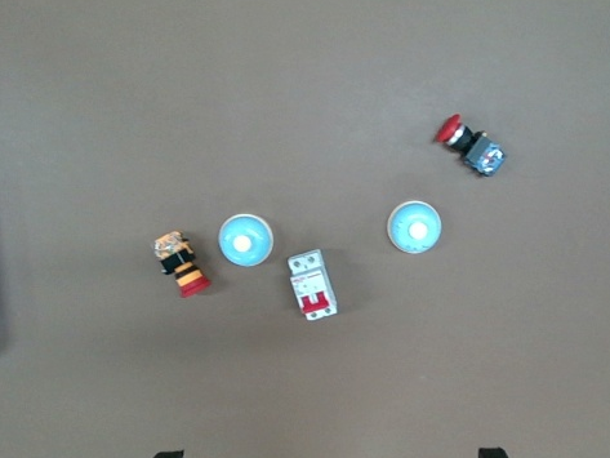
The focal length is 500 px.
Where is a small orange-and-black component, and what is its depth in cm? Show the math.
Pixel: (176, 256)
Edge pixels: (164, 235), (194, 293)
Span in the image = sqrt((194 - 164)^2 + (293 - 235)^2) = 65 px
Actual span: about 7.7 cm
Depth = focal length * actual span / span in the image = 500 * 7.7 / 65 = 59.2 cm
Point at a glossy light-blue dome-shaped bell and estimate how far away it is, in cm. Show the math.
Pixel: (245, 239)
Edge pixels: (218, 240), (272, 240)
Span in the image = 272 - 218 = 54 px
Actual span: about 6.3 cm
Depth = focal length * actual span / span in the image = 500 * 6.3 / 54 = 58.3 cm
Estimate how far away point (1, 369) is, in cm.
63.9
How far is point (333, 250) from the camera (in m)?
0.622
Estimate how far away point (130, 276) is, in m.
0.619
